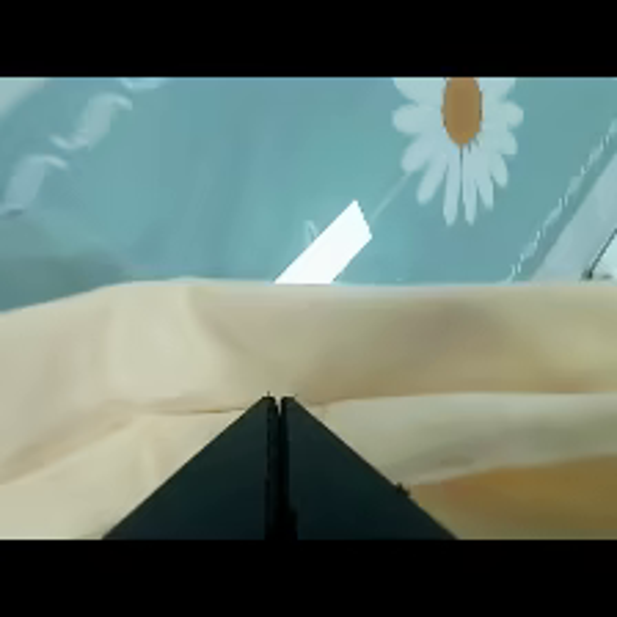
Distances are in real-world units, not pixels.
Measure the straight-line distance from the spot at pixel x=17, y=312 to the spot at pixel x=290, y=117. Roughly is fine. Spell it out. one hundred forty-five millimetres
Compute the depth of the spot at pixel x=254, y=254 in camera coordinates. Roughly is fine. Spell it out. two hundred ninety-six millimetres
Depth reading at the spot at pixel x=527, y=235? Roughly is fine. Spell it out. four hundred fifty millimetres
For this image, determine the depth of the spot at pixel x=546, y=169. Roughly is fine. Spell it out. four hundred fifty-three millimetres
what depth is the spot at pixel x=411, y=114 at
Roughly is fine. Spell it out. three hundred fifty-one millimetres
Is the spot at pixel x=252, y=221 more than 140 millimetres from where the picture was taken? yes
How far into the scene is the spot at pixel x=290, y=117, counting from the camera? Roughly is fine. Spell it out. two hundred ninety-five millimetres
